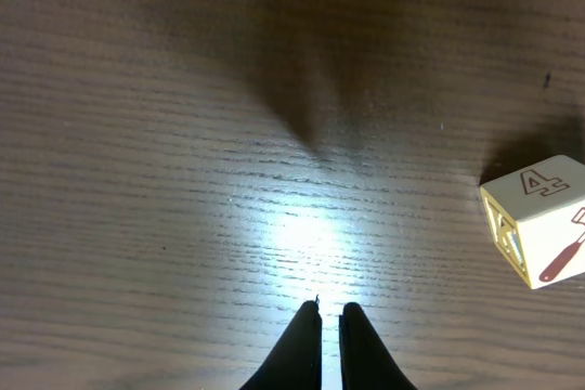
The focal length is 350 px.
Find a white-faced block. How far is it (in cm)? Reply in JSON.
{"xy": [550, 204], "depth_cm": 10.6}
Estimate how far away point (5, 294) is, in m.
0.146
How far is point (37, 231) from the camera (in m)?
0.135
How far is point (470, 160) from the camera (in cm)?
12.9
